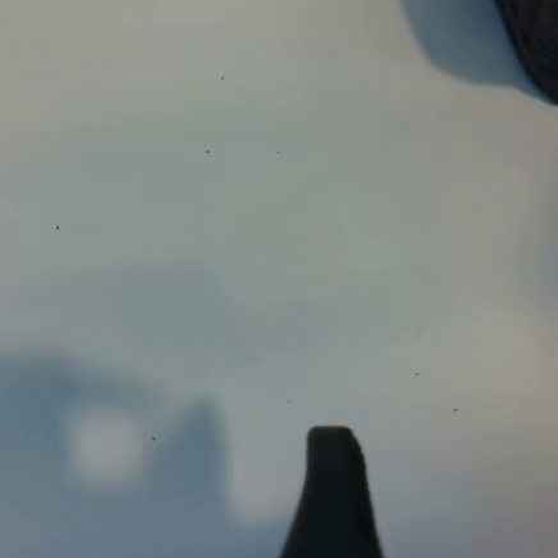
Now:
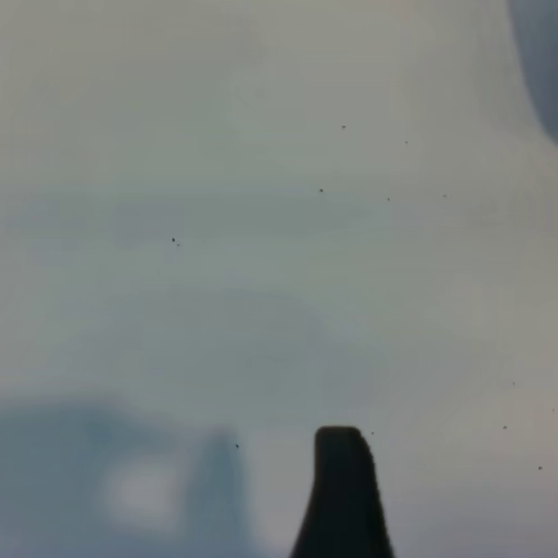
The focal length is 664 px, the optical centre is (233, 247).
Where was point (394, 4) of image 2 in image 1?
out of view
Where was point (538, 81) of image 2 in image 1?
[417, 4]
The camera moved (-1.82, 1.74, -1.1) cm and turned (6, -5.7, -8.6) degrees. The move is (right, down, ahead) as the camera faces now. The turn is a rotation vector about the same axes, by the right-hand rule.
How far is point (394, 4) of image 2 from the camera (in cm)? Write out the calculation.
Same point in image 1: out of view, so can't triangulate
Estimated depth ≈ 41.3 cm
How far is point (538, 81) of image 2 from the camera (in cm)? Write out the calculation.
Same point in image 1: (417, 4)
Lens distortion: small
Without the rotation = (417, 4) rotated by (-6, 5.7, 8.6) degrees = (513, 108)
Parallax in y = 108 − 81 = 27 px
Pixels from centre = 108 − 247 = -139 px
Depth = (focal length × move down − pixels from centre × move ahead) ÷ parallax = (664 × 1.74 − (-139) × (-1.1)) ÷ 27 = (1155.36 − 152.9) ÷ 27 = 1002.46 ÷ 27 = 37.1 cm
